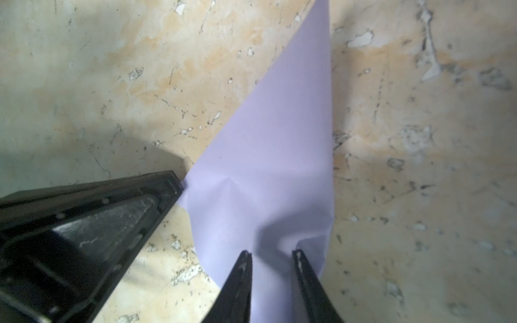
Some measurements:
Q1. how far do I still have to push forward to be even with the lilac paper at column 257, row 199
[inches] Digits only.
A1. 0.7

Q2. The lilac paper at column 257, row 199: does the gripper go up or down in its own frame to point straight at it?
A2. up

